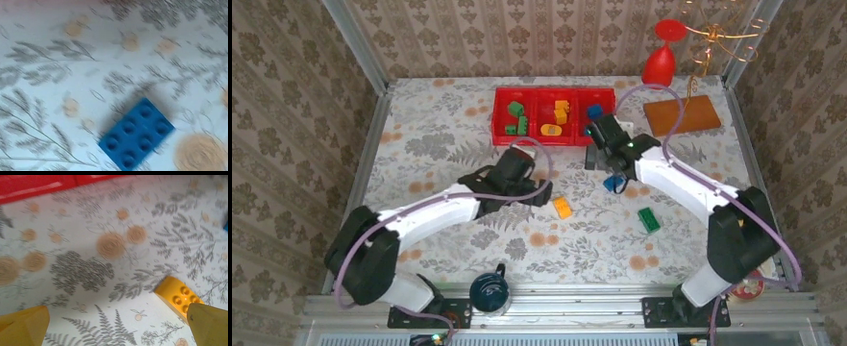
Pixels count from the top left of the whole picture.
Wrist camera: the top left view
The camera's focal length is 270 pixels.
Tell me the distance from the viewpoint to the blue lego @ <137, 134>.
a) 195 mm b) 127 mm
Answer:
a
Under 100 mm from the camera, the point at <91, 125>?
a) No b) Yes
Answer:
a
depth of the point at <78, 87>
a) 131 mm b) 217 mm
Answer:
b
depth of the point at <13, 28>
a) 220 mm b) 139 mm
Answer:
a
How far is it from the blue lego @ <137, 134> over to the point at <172, 44>?
a) 165 mm b) 77 mm
Answer:
b
Where along the depth axis is the point at <189, 124>, counting from the camera?
a) 98 mm b) 214 mm
Answer:
b
In the actual world, the point at <189, 124> is how far from the point at <13, 28>?
a) 325 mm b) 159 mm
Answer:
b
What depth would a depth sensor at the camera report for the point at <121, 125>?
a) 446 mm b) 194 mm c) 294 mm d) 677 mm
Answer:
b
